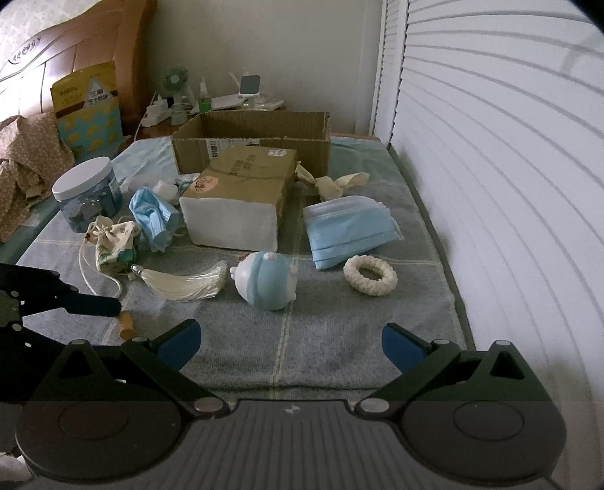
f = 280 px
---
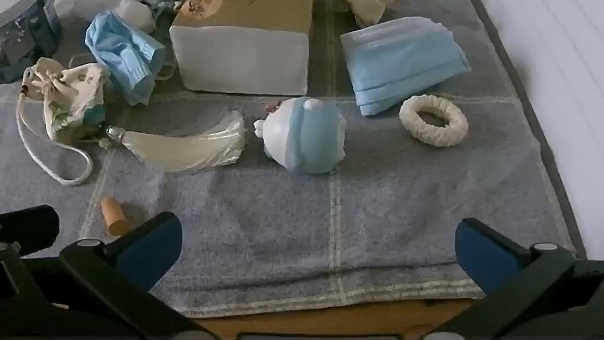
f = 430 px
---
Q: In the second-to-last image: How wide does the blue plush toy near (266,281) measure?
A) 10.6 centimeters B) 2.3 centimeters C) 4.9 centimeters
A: C
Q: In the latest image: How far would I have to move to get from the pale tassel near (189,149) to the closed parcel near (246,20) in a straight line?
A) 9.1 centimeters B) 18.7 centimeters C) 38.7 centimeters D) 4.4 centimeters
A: A
